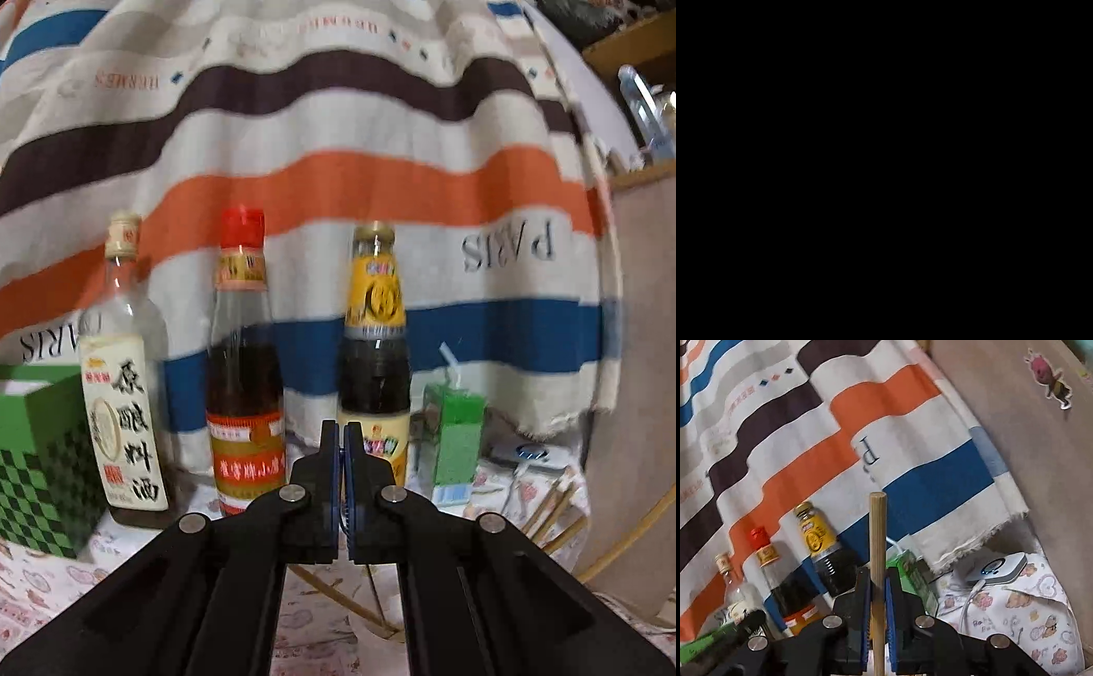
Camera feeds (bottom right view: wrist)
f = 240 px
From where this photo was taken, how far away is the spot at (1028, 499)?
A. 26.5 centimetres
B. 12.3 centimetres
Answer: A.
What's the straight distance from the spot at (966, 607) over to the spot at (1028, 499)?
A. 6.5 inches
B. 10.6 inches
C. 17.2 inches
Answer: A.
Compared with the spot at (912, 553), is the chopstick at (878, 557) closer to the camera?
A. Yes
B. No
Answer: A.
